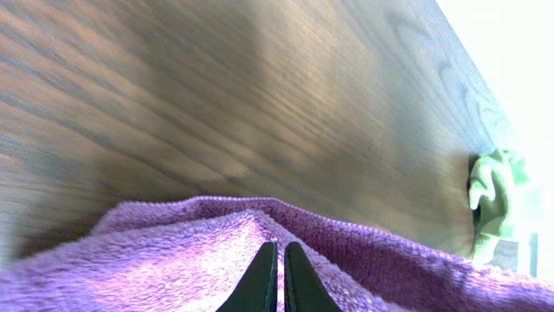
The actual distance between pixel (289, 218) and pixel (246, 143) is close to 2 in.
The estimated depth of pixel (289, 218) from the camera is 7 in.
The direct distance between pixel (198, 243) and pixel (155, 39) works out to 4 in.
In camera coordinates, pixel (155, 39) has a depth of 6 in.
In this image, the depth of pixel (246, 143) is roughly 7 in.
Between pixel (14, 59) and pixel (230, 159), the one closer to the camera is pixel (14, 59).
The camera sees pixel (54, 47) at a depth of 5 in.
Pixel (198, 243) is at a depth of 6 in.
